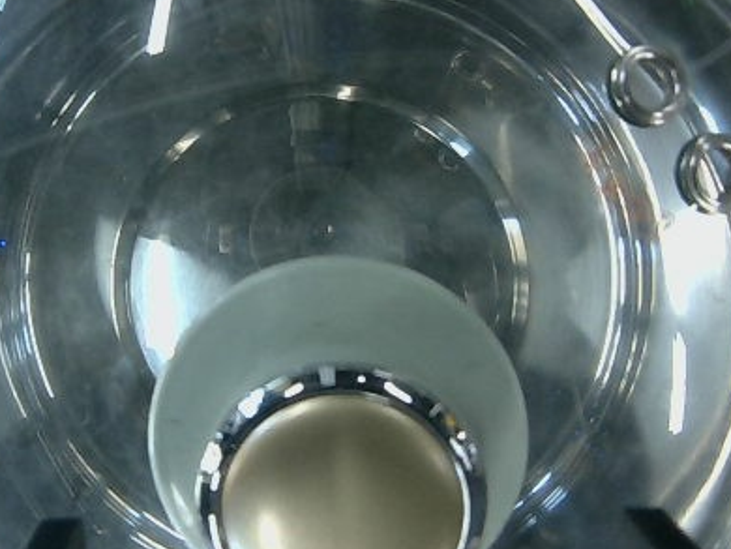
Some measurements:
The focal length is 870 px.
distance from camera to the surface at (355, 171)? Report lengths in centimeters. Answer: 29.0
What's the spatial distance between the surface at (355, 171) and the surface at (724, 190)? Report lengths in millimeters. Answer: 122
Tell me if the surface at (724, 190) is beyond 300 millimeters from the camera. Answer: No
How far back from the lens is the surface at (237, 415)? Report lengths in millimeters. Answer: 138
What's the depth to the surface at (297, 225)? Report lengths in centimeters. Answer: 29.3
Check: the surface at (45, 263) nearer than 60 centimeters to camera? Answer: Yes
